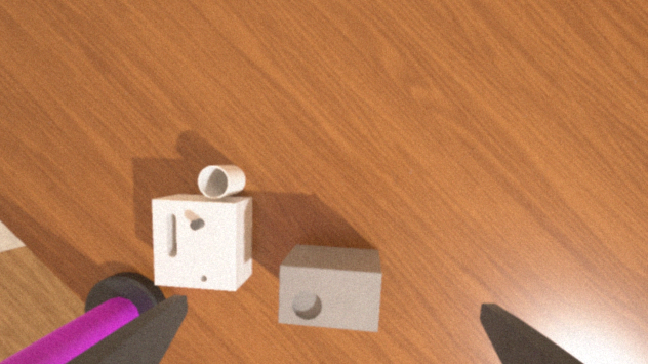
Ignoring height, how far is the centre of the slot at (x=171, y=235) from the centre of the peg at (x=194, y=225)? 3.1 centimeters.
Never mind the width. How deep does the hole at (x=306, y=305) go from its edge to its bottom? 0.7 centimeters.
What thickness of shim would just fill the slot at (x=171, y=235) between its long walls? 1.0 centimeters.
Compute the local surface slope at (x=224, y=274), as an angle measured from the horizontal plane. 0 degrees.
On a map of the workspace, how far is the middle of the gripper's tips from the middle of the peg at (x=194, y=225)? 14.1 centimeters.
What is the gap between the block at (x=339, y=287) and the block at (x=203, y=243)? 4.8 centimeters.
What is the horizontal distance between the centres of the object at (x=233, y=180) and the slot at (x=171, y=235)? 6.5 centimeters.
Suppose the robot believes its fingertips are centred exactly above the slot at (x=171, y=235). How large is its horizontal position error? 17.1 centimeters.
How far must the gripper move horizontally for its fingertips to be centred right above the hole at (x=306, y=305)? 8.3 centimeters.
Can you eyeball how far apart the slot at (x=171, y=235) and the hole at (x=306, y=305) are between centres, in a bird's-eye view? 14.2 centimeters.
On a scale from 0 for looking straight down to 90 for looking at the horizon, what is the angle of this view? 7 degrees.
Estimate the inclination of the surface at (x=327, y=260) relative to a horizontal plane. 90 degrees.
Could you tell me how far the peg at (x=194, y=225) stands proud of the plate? 1.1 centimeters.
